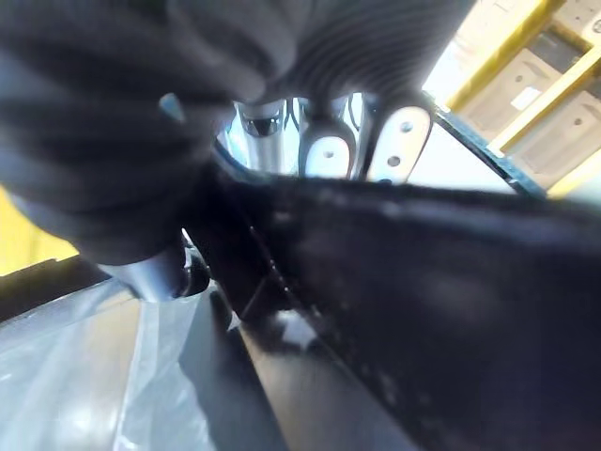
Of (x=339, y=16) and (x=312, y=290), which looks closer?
(x=339, y=16)

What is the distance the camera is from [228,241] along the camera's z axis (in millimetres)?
96

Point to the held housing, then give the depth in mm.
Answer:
[423, 290], 77 mm

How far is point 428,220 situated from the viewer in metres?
0.067

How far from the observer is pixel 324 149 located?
0.079 m

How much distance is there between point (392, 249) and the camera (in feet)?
0.265

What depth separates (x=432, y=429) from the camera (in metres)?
0.094

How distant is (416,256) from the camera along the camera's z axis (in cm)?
7.3

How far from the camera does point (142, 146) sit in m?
0.049

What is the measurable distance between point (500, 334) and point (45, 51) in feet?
0.310

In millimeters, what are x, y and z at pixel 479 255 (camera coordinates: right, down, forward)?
(41, 4, 63)

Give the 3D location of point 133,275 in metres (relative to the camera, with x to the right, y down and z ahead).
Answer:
(-0.044, 0.011, 0.077)

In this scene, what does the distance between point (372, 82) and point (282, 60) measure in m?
0.023

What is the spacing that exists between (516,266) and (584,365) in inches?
0.87

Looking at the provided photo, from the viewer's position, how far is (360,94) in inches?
2.98

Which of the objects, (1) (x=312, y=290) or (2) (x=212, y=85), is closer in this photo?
(2) (x=212, y=85)

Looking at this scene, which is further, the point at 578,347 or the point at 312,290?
the point at 312,290
